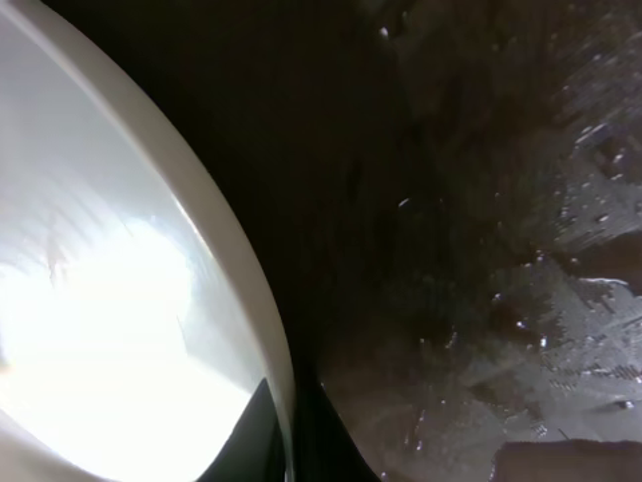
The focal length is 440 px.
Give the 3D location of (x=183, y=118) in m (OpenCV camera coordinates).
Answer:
(-0.026, -0.023, 0.079)

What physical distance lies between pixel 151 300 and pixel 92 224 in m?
0.022

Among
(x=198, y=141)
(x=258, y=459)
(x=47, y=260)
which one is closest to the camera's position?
(x=258, y=459)

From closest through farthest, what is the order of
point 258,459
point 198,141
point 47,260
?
1. point 258,459
2. point 198,141
3. point 47,260

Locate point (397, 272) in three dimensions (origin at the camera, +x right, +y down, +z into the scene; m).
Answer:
(0.013, 0.006, 0.078)

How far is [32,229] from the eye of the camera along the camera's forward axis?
102 millimetres

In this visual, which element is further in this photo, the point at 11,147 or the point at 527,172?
the point at 11,147

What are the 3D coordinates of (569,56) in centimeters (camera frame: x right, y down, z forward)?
(3.1, -2.3, 5.7)

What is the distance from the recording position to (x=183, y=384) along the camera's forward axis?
0.111 metres

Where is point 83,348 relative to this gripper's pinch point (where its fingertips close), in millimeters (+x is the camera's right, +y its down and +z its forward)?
(-60, -4, 23)

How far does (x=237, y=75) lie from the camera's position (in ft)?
0.236

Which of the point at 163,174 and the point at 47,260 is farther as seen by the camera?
the point at 47,260

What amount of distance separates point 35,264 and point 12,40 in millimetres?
56

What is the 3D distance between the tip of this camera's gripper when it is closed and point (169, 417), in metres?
0.047

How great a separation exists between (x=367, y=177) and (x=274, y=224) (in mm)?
21

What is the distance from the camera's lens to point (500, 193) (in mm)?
67

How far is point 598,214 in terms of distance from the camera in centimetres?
6.4

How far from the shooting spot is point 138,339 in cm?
10.8

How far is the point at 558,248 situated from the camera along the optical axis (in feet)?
0.222

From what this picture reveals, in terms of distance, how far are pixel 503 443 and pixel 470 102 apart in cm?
6.6

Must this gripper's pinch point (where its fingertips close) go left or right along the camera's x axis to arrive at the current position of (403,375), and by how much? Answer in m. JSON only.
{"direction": "right", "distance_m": 0.023}

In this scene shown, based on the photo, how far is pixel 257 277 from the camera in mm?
87

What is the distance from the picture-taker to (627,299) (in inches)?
2.65

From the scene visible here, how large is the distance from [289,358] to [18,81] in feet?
0.258

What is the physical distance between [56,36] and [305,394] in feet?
0.265

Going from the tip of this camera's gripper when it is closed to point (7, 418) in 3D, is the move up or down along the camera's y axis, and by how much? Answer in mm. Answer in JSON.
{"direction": "down", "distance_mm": 32}

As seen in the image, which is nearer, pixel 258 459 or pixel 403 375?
pixel 258 459
